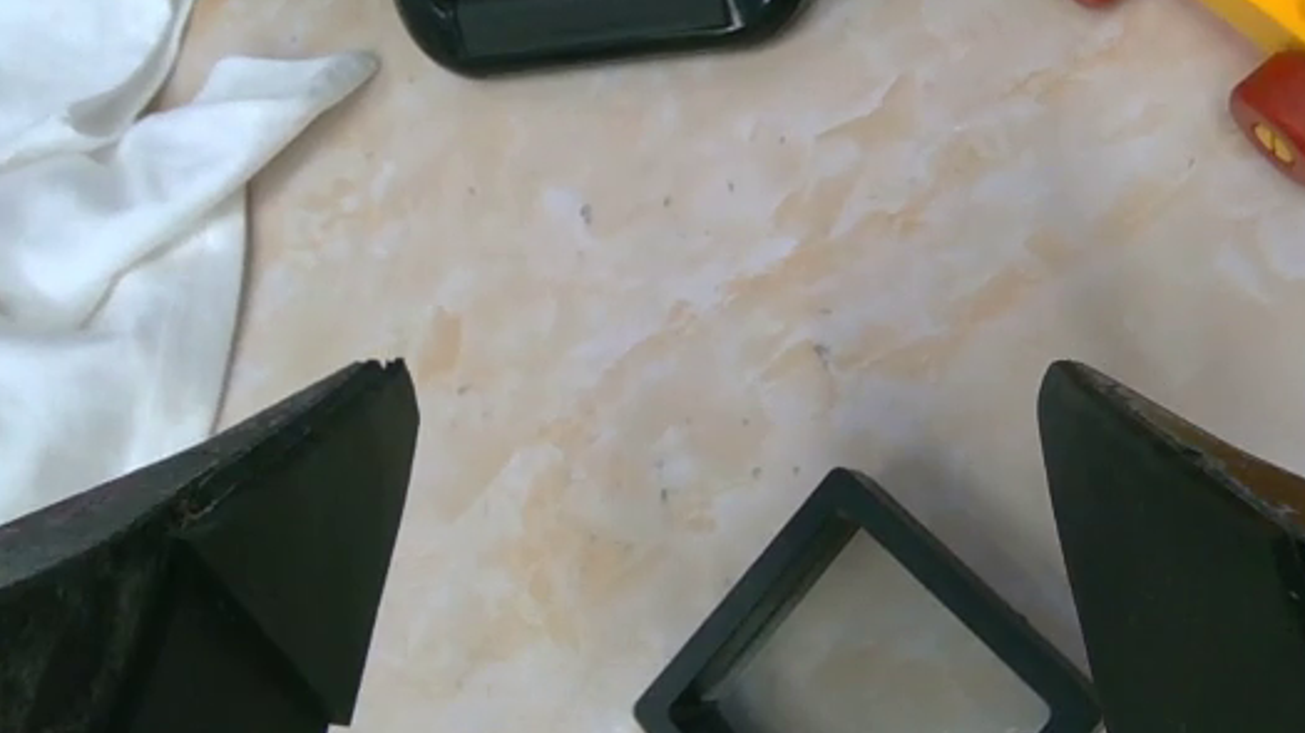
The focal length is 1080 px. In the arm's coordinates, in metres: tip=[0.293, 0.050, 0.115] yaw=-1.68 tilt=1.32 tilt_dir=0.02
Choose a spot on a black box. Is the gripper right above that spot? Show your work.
Black box: at (863, 684)
Going straight down, the gripper lands at: (940, 502)
Error right in the picture ~ -0.020 m
Error up in the picture ~ -0.037 m
Picture right, in the arm's axes = (cos(yaw), sin(yaw)) = (cos(-1.68), sin(-1.68)) = (-0.109, -0.994)
Picture up, in the arm's axes = (-sin(yaw), cos(yaw)) = (0.994, -0.109)
Move = error right * picture right + error up * picture up = -0.020 * (-0.109, -0.994) + (-0.037) * (0.994, -0.109) = (-0.035, 0.024) m
Goal = tip + move = (0.293, 0.050) + (-0.035, 0.024) = (0.258, 0.074) m
Distance to move = sqrt((-0.035)**2 + 0.024**2) = 0.042 m
Lined up (within 0.02 m)? 0.042 >= 0.02, so no
